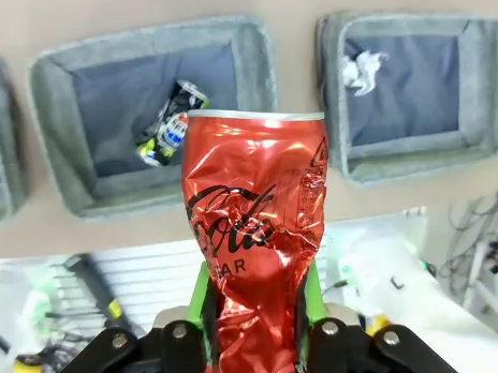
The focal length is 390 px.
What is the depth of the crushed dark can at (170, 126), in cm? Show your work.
Actual size ~ 11.6 cm
Opposite edges: (147, 164), (196, 86)
Size in the image = sqrt((196 - 147)**2 + (164 - 86)**2) = 92 px
Depth = focal length * actual size / size in the image = 390 * 11.6 / 92 = 49.2 cm
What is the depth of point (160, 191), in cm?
52.0
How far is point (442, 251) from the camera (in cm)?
182.7
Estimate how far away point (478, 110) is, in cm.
54.5
